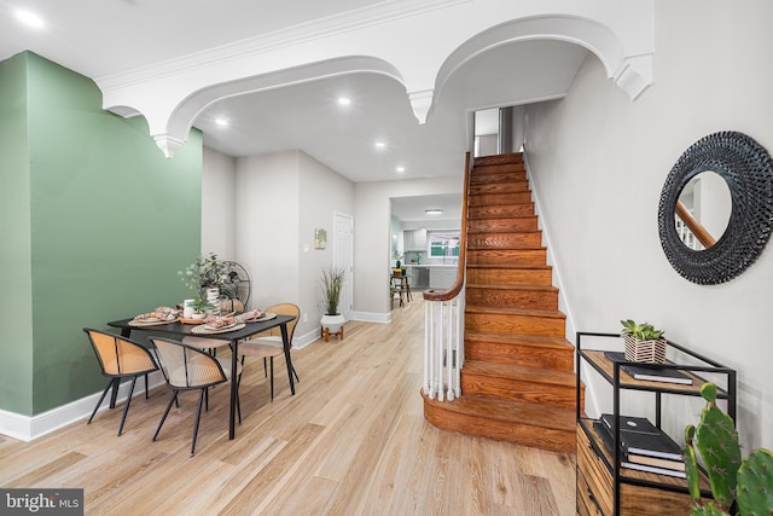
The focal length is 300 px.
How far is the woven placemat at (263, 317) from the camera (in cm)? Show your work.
Edges: (249, 318), (277, 315)
Physical size ≈ 25.9 cm
Size in the image = √((277 − 249)² + (318 − 315)²) = 28 px
Depth = focal length × physical size ÷ size in the image = 300 × 25.9 ÷ 28 = 277.5 cm
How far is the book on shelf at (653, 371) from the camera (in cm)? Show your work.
Edges: (605, 356), (692, 383)
Physical size ≈ 32.9 cm
Size in the image = √((692 − 605)² + (383 − 356)²) = 91 px
Depth = focal length × physical size ÷ size in the image = 300 × 32.9 ÷ 91 = 108.5 cm
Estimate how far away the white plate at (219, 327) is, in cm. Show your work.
Edges: (202, 326), (240, 327)
Physical size ≈ 29.5 cm
Size in the image = √((240 − 202)² + (327 − 326)²) = 38 px
Depth = focal length × physical size ÷ size in the image = 300 × 29.5 ÷ 38 = 232.9 cm
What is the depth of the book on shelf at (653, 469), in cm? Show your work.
Edges: (622, 467), (684, 470)
Physical size ≈ 21.8 cm
Size in the image = √((684 − 622)² + (470 − 467)²) = 62 px
Depth = focal length × physical size ÷ size in the image = 300 × 21.8 ÷ 62 = 105.5 cm
